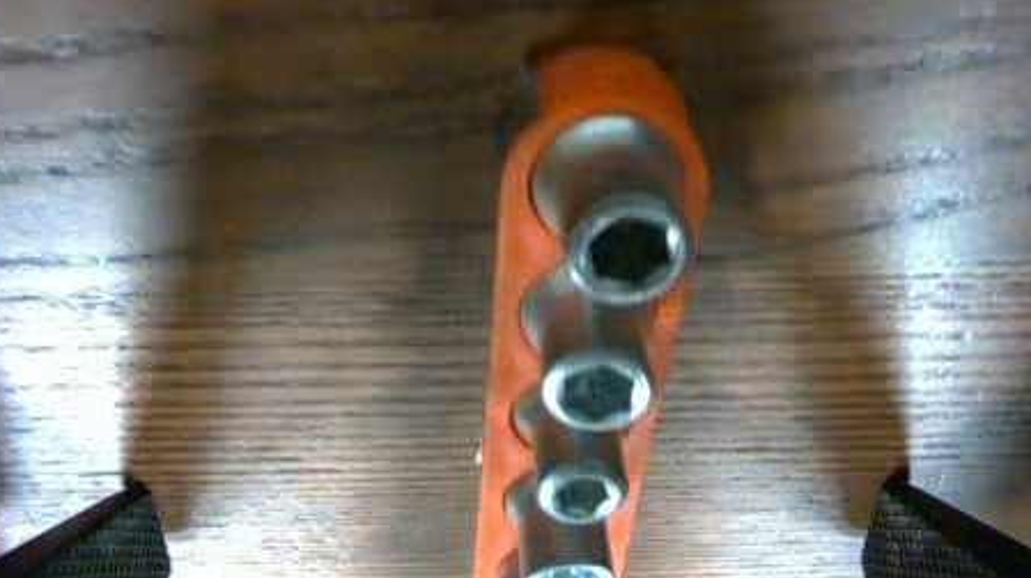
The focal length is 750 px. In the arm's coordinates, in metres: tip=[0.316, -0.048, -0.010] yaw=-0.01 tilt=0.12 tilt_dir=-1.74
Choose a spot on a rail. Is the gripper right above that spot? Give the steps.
Rail: pixel (506, 430)
Where the gripper would land: (513, 529)
Gap right in the image ≈ -0.001 m
Gap up in the image ≈ 0.026 m
Image right, in the arm's axes = (cos(yaw), sin(yaw)) = (cos(-0.01), sin(-0.01)) = (1.000, -0.010)
Image up, in the arm's axes = (-sin(yaw), cos(yaw)) = (0.010, 1.000)
Move = gap right · image right + gap up · image up = -0.001 · (1.000, -0.010) + 0.026 · (0.010, 1.000) = (-0.001, 0.026) m
New position = tip + move = (0.316, -0.048) + (-0.001, 0.026) = (0.315, -0.022) m
Length of the move = √((-0.001)² + 0.026²) = 0.026 m
Lined up (within 0.02 m)? 0.026 ≥ 0.02, so no
